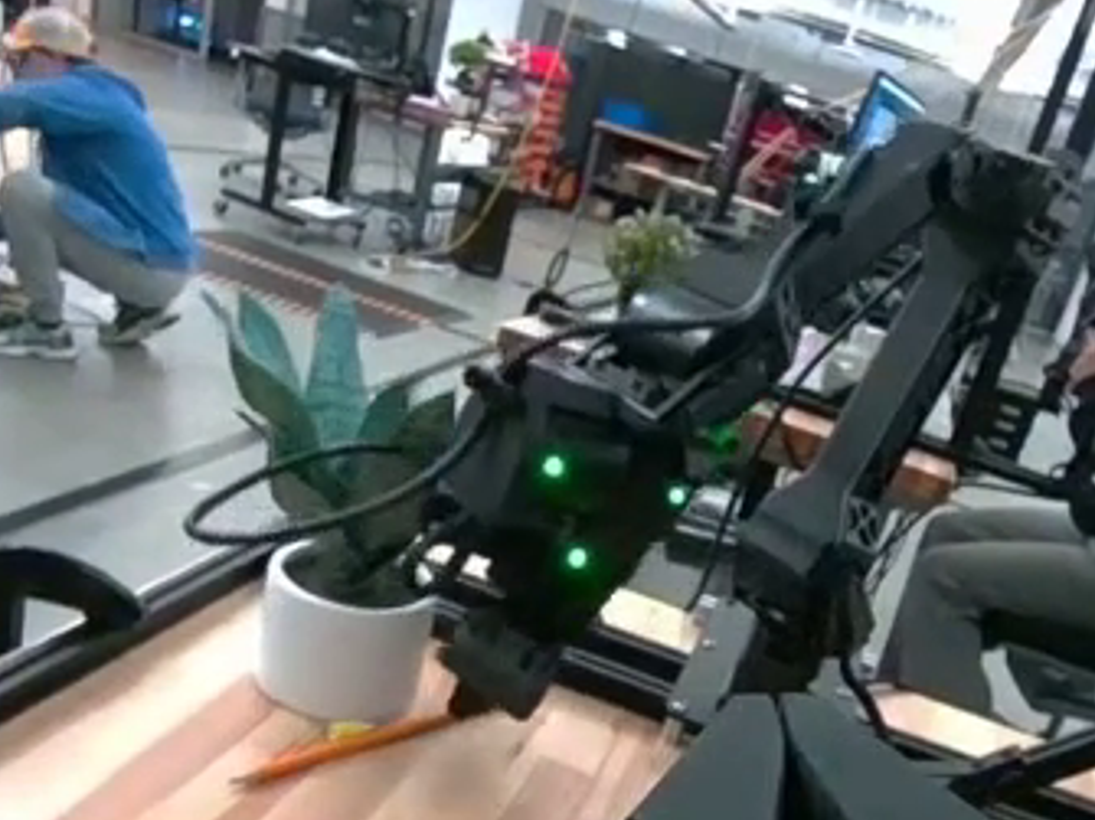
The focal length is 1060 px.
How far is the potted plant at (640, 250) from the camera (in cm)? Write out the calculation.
Physical span ≈ 16.0 cm
Edges: (613, 272), (679, 219)
Span in the image = √((679 - 613)² + (272 - 219)²) = 85 px
Distance from the camera = focal length × physical span / span in the image = 1060 × 16.0 / 85 = 199.5 cm
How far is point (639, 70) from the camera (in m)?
4.728
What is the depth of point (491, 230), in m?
5.023
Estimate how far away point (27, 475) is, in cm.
264.7
